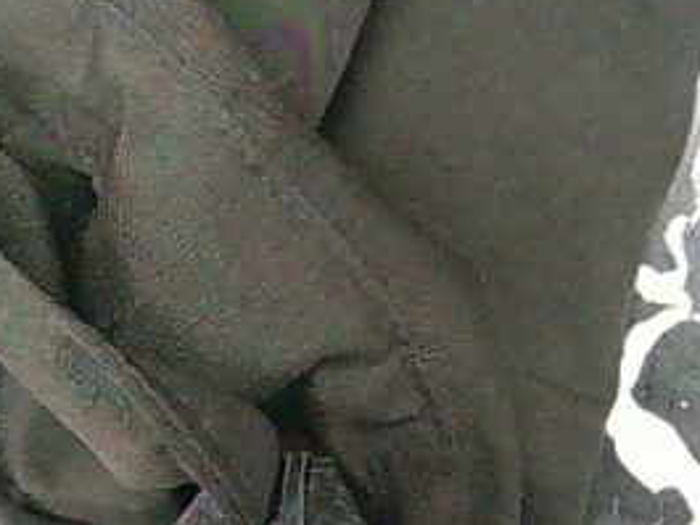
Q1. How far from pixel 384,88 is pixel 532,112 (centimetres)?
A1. That's roughly 2.7 centimetres.

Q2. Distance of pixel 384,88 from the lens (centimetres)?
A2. Its depth is about 19.2 centimetres.

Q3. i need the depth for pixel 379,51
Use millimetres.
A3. I'd say 190 millimetres.

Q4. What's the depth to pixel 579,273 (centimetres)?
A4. Maybe 19.2 centimetres.

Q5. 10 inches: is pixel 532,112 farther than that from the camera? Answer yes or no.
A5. no

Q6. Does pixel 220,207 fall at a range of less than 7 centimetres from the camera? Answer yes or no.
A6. no

